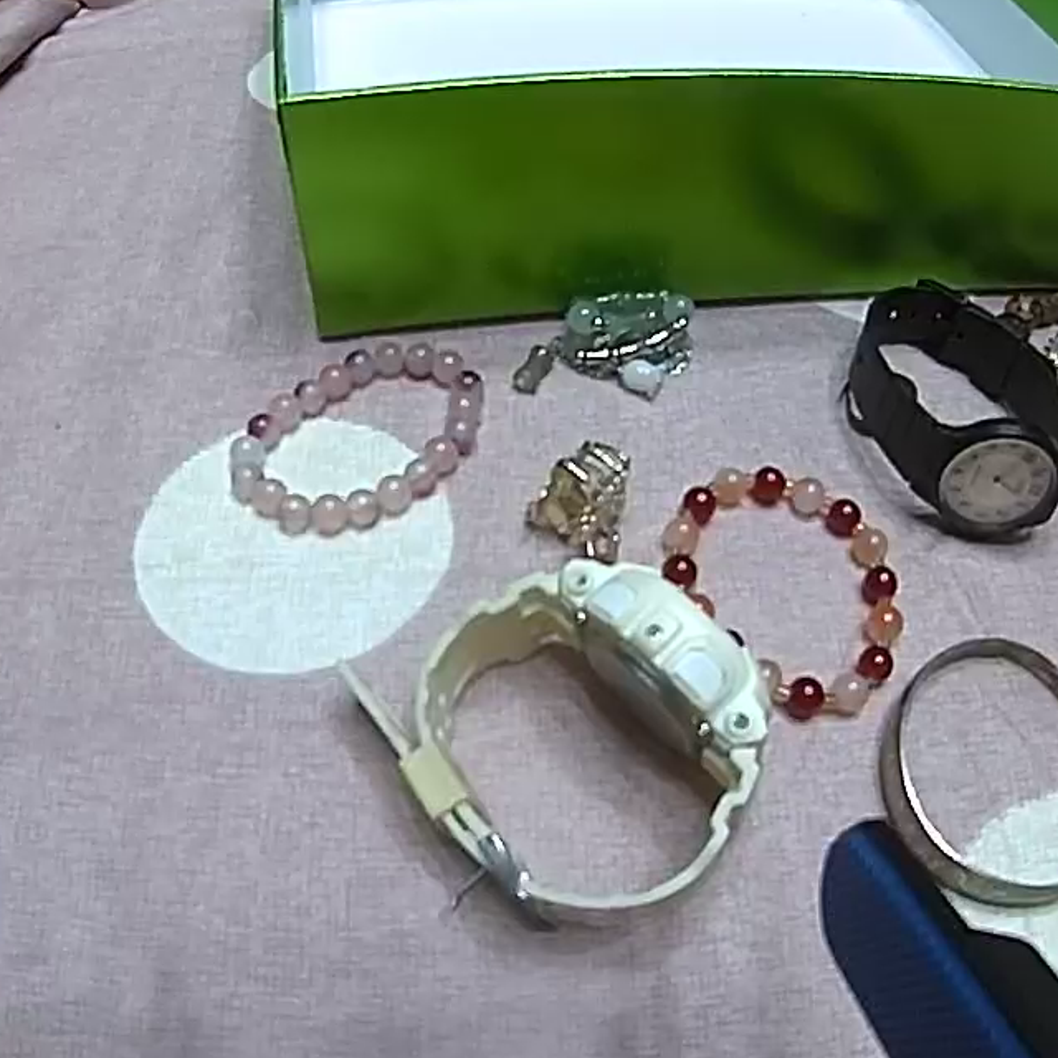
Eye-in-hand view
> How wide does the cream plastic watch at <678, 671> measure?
0.063 m
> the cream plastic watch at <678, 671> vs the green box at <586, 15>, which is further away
The green box
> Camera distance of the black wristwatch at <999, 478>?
0.200 m
